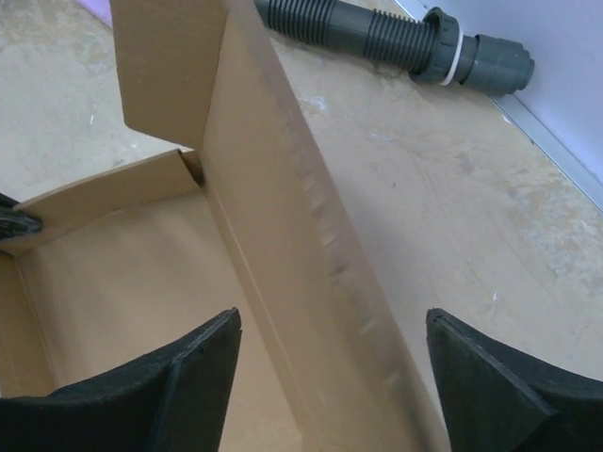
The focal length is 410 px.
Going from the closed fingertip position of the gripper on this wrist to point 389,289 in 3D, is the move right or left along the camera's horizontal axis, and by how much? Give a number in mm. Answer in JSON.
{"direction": "right", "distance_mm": 72}

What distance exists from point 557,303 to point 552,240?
62 millimetres

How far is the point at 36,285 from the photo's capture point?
1.274 feet

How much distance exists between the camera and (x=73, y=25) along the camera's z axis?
443mm

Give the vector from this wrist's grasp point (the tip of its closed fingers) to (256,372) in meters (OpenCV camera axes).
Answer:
(-0.052, 0.105, 0.228)

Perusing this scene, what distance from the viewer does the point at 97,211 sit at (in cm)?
38.7

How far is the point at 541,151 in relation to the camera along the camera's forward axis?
0.40 m

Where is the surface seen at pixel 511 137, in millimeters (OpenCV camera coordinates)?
(218, -92, 407)

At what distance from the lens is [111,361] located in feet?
1.23

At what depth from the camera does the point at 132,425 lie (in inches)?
2.77

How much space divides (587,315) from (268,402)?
0.32m

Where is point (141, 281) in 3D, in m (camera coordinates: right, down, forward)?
(-0.146, 0.051, 0.392)

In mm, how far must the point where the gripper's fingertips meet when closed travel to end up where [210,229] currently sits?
272

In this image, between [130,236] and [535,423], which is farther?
[130,236]

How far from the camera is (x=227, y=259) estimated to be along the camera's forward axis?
39.4 centimetres

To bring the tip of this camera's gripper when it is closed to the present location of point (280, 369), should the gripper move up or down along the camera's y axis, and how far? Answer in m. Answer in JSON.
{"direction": "down", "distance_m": 0.099}

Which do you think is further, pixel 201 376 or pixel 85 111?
pixel 85 111

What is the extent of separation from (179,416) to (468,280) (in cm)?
34.9

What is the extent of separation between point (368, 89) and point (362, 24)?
6.2cm

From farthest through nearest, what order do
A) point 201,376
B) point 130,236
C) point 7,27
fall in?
point 7,27 → point 130,236 → point 201,376

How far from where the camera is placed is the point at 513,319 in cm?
37.4

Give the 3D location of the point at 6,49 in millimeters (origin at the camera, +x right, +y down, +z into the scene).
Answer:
(-296, -178, 440)

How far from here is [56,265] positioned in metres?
0.39

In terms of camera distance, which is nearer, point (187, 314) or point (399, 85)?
point (187, 314)

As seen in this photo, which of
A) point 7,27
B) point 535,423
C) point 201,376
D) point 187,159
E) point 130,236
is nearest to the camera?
point 535,423

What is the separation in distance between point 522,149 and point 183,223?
1.146 feet

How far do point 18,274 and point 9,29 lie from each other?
0.830 feet
